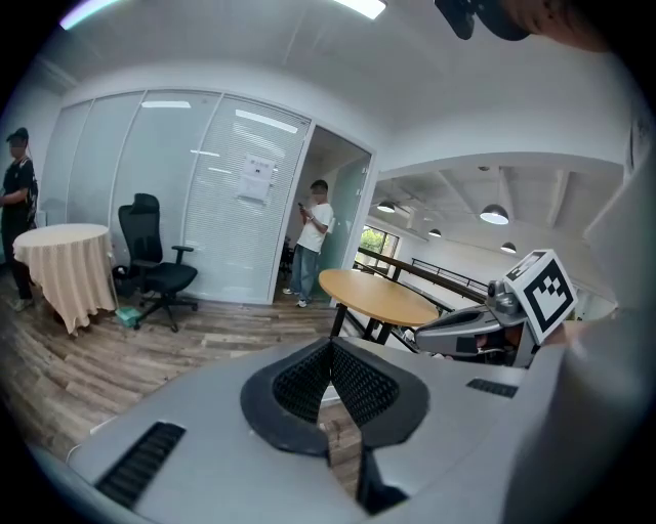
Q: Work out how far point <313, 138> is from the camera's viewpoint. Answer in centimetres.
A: 168 centimetres
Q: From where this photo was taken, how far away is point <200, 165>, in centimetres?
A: 116 centimetres
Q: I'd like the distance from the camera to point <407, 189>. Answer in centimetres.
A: 464 centimetres
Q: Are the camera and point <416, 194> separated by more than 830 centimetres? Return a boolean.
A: False
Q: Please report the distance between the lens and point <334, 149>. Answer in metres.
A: 1.87 metres
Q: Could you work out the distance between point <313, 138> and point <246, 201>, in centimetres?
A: 118 centimetres
